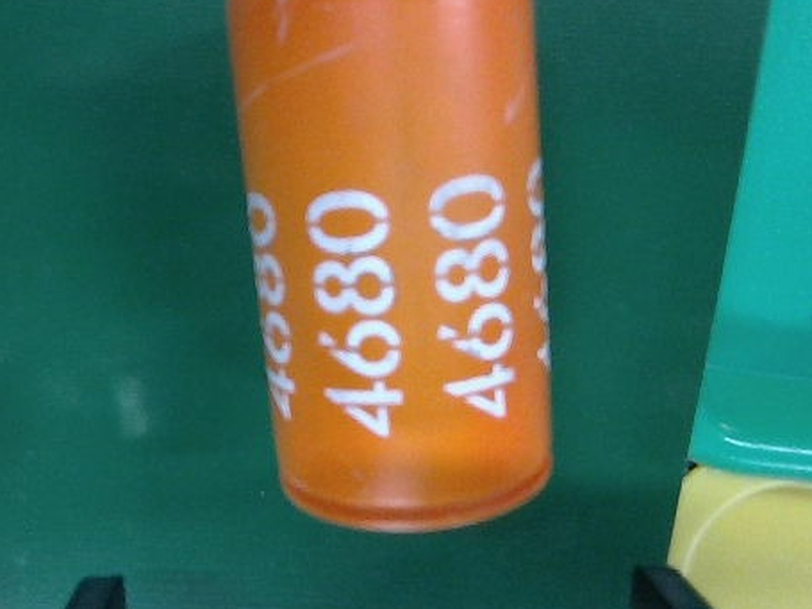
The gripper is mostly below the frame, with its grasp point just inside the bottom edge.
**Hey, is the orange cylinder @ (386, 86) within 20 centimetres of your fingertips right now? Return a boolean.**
True

